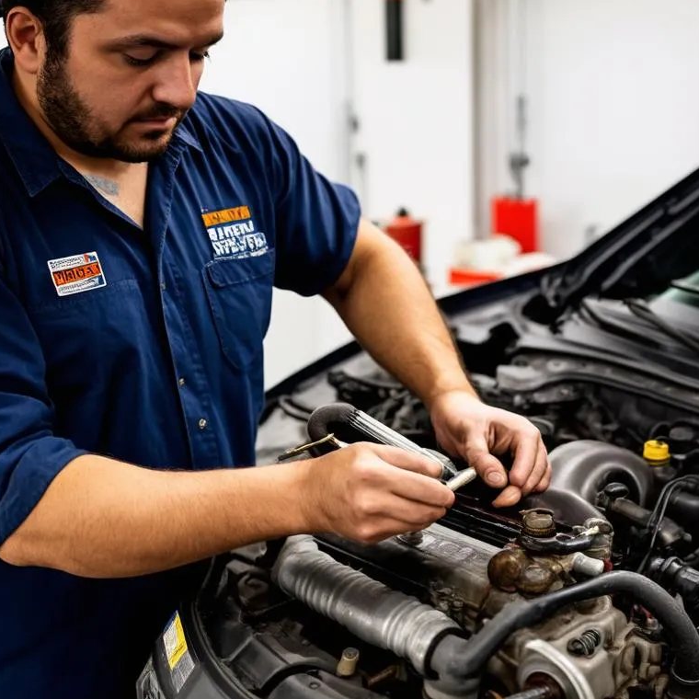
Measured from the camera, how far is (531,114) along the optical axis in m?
4.83

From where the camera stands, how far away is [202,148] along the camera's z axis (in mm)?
1622

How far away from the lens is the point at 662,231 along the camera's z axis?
2.23m

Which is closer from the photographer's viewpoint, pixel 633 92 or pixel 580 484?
pixel 580 484

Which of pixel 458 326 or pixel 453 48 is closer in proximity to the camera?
pixel 458 326

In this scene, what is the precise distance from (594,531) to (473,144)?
3.74 metres

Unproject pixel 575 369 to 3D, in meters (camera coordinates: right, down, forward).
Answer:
(0.43, 0.04, 1.99)

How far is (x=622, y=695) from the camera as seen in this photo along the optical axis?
49.2 inches

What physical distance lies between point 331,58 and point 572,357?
9.67 ft

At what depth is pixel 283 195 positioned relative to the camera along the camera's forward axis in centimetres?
174

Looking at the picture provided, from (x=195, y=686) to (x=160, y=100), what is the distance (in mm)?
738

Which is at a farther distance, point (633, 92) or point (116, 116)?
point (633, 92)

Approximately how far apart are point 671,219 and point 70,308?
4.56ft

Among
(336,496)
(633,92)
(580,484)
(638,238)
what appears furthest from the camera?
(633,92)

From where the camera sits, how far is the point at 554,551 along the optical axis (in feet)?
4.27

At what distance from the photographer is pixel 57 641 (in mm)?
1454

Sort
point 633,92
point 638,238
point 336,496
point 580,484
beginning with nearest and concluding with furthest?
point 336,496 → point 580,484 → point 638,238 → point 633,92

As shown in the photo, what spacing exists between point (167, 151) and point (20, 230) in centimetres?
29

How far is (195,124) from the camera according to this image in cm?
163

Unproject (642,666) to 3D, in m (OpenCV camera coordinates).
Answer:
(0.35, 0.38, 1.27)

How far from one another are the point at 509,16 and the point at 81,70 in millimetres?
3773

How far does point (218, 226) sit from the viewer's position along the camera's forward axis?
1.58m

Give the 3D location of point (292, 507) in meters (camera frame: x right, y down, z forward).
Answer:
(-0.07, 0.19, 1.25)
